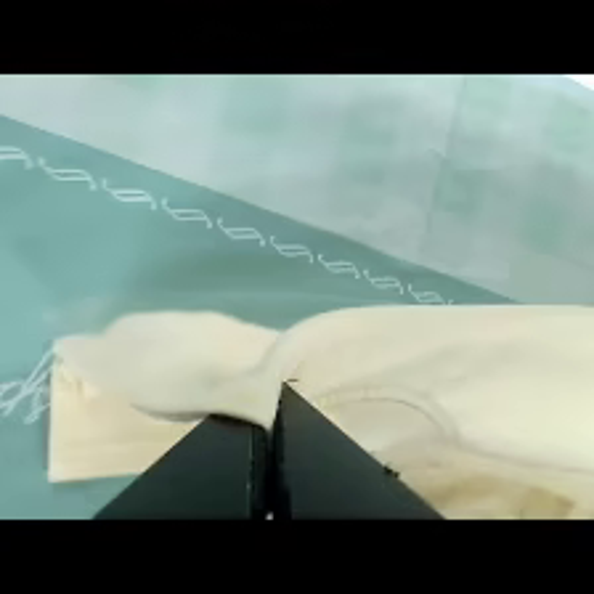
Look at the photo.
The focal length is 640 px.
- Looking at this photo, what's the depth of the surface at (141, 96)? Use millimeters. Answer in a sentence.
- From the viewpoint of this photo, the surface at (141, 96) is 360mm away.
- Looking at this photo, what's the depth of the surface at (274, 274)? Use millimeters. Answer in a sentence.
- From the viewpoint of this photo, the surface at (274, 274) is 386mm away.
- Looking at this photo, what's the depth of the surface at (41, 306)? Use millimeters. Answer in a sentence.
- From the viewpoint of this photo, the surface at (41, 306) is 338mm away.
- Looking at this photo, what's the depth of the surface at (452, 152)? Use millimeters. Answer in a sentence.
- From the viewpoint of this photo, the surface at (452, 152) is 434mm away.
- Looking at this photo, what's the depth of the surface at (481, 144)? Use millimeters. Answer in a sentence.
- From the viewpoint of this photo, the surface at (481, 144) is 443mm away.
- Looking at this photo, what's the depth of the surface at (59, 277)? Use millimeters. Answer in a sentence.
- From the viewpoint of this photo, the surface at (59, 277) is 342mm away.
